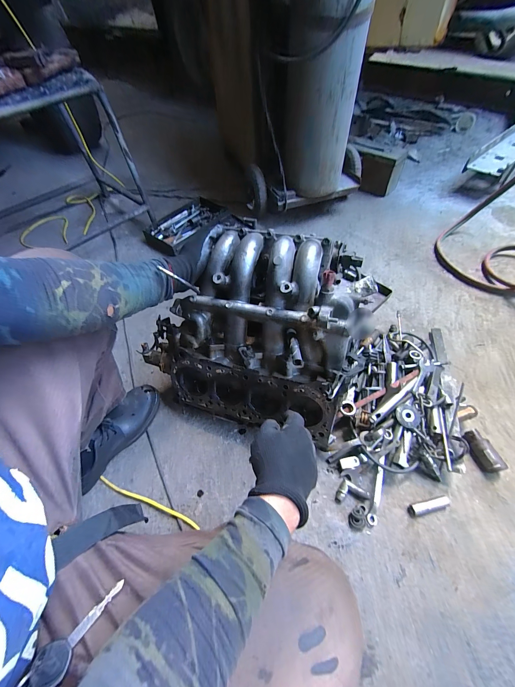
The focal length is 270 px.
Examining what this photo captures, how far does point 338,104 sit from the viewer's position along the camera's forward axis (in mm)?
855

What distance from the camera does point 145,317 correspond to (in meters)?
0.898

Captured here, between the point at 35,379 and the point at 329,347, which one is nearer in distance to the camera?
the point at 35,379

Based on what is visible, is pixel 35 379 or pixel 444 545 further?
pixel 444 545

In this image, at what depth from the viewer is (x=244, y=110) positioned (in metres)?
1.625

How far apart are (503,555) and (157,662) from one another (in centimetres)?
65.5

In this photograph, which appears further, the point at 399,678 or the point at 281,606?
the point at 399,678

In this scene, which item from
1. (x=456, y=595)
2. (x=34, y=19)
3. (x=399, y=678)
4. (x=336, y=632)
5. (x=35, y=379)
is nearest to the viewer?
(x=336, y=632)

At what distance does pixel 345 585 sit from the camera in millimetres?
304

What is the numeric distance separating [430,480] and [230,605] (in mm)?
557

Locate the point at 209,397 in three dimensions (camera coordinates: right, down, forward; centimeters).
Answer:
(-11.1, 12.4, 61.7)

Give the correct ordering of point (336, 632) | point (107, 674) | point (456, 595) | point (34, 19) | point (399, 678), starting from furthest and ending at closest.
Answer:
1. point (34, 19)
2. point (456, 595)
3. point (399, 678)
4. point (336, 632)
5. point (107, 674)

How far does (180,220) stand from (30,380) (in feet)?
3.350

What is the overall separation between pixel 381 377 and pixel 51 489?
0.648 m

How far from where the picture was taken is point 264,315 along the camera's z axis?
1.533ft

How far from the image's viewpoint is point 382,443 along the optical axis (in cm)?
60.3

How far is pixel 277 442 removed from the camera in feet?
1.076

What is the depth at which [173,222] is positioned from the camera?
1161 mm

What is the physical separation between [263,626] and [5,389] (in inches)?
14.86

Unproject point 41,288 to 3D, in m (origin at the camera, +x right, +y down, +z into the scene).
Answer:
(-0.232, -0.059, 0.287)

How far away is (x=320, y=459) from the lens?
0.626m

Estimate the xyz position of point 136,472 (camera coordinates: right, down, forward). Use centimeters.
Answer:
(-28.5, 30.5, 63.2)

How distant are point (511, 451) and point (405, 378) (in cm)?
28.2
